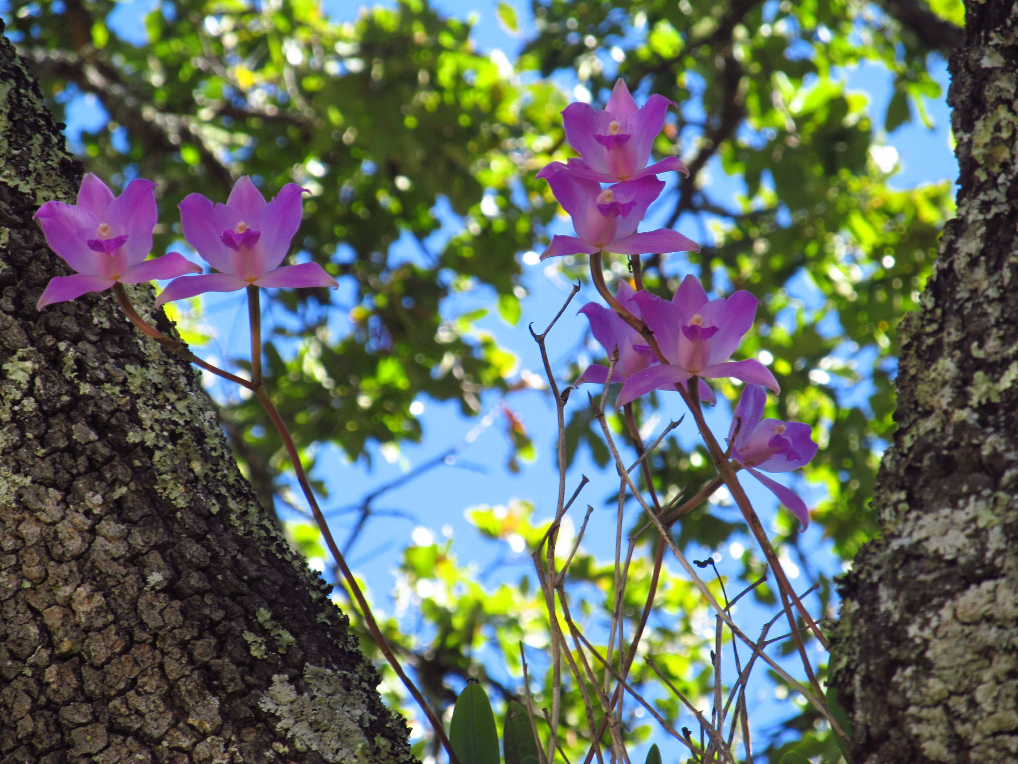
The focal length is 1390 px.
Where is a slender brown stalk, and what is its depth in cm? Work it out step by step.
Pixel: (255, 333)
Opposite edges: (252, 284), (258, 386)
Apparent size = sqrt((258 - 252)**2 + (386 - 284)**2) = 102 px
Physical size ~ 2.5 cm
Depth = focal length * physical size / apparent size = 1390 * 2.5 / 102 = 34.1 cm
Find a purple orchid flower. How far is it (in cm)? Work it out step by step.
Pixel: (243, 242)
Opposite edges: (191, 244), (292, 237)
Apparent size = sqrt((292 - 191)**2 + (244 - 237)**2) = 101 px
Physical size ~ 2.6 cm
Depth = focal length * physical size / apparent size = 1390 * 2.6 / 101 = 35.8 cm
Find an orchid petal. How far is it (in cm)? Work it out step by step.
Pixel: (199, 286)
Opposite edges: (156, 298), (246, 281)
Apparent size = sqrt((246 - 156)**2 + (298 - 281)**2) = 92 px
Physical size ~ 2.3 cm
Depth = focal length * physical size / apparent size = 1390 * 2.3 / 92 = 34.7 cm
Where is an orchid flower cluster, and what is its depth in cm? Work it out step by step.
Pixel: (663, 321)
Opposite edges: (568, 107), (803, 525)
Apparent size = sqrt((803 - 568)**2 + (525 - 107)**2) = 480 px
Physical size ~ 12.0 cm
Depth = focal length * physical size / apparent size = 1390 * 12.0 / 480 = 34.8 cm
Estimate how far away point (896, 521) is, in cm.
32.5
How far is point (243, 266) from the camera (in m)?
0.348
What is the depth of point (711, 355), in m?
0.344
